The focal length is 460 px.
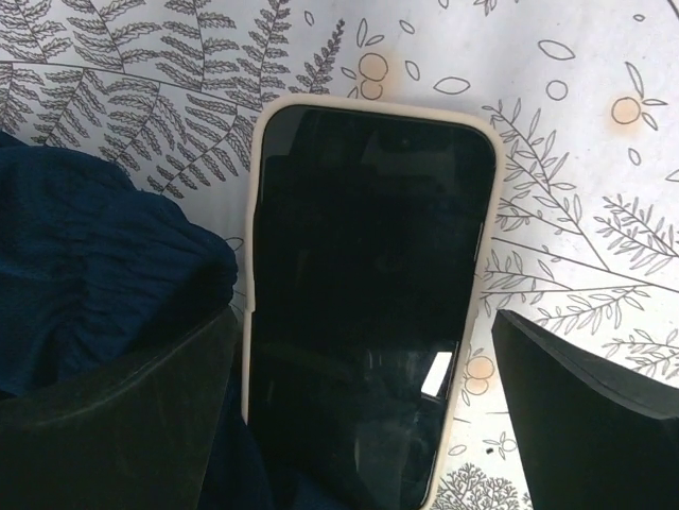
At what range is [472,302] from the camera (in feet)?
0.477

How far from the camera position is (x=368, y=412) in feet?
0.529

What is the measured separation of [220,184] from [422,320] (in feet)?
0.265

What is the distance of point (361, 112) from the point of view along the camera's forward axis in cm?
13.2

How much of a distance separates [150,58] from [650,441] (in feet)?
0.523

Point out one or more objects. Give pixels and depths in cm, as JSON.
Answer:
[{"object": "dark blue cloth", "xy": [48, 267], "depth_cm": 14.0}, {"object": "phone", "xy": [366, 288], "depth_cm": 14.9}]

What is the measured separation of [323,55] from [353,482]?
0.491ft

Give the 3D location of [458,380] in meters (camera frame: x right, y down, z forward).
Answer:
(0.042, 0.044, 0.156)

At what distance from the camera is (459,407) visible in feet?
0.555

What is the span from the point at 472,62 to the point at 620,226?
0.236 ft

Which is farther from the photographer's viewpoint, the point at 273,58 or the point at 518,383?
the point at 273,58

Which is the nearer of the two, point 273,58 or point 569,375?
point 569,375

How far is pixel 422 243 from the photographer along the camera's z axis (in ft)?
0.465

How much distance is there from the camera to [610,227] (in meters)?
0.144

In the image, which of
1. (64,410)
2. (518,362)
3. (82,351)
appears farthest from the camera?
(82,351)

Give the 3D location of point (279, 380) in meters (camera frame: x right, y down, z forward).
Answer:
(-0.021, 0.044, 0.161)

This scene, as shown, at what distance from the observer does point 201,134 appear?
15.0 centimetres

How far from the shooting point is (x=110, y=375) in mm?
93
